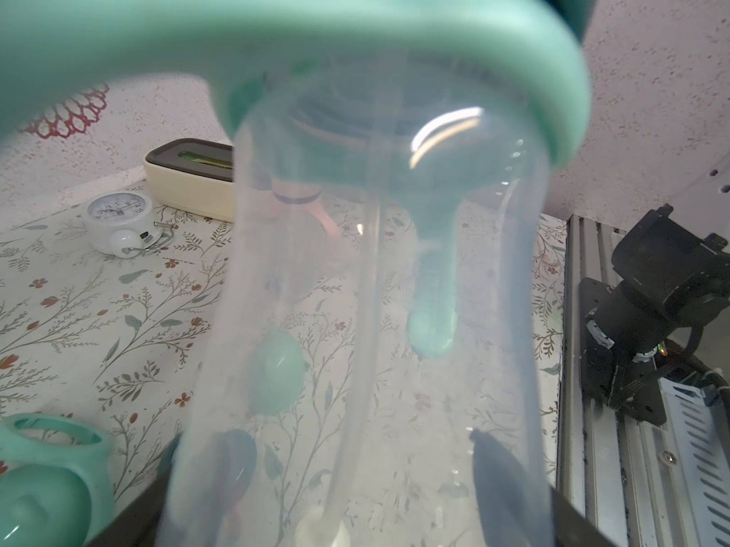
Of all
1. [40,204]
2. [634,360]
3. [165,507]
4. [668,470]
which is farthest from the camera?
[40,204]

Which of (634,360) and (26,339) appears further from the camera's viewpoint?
(634,360)

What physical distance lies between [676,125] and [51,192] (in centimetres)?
99.4

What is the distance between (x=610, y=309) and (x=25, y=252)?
2.358ft

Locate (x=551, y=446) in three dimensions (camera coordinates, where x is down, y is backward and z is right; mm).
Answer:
(147, -284, 169)

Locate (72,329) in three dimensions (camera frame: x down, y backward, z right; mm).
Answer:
(55, -309, -305)

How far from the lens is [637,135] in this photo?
1.713 feet

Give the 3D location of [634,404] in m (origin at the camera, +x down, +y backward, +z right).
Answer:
(0.123, -0.316, 0.270)

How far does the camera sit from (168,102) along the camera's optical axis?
57.5 centimetres

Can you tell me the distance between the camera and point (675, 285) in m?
0.286

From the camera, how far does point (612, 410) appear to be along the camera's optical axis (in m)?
0.317

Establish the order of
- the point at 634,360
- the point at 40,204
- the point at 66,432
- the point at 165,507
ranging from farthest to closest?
the point at 40,204 > the point at 634,360 > the point at 66,432 > the point at 165,507

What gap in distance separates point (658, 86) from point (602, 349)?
0.416 metres

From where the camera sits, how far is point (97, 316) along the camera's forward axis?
0.323 meters

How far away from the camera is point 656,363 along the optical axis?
34.9 centimetres

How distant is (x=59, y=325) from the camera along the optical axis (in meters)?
0.310

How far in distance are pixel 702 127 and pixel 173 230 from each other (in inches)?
32.40

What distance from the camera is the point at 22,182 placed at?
1.411ft

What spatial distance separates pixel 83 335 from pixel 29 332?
5.2 centimetres

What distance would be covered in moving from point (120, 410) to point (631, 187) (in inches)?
31.29

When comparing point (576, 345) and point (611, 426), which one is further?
point (576, 345)

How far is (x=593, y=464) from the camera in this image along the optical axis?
0.277 m

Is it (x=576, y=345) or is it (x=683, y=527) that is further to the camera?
(x=576, y=345)
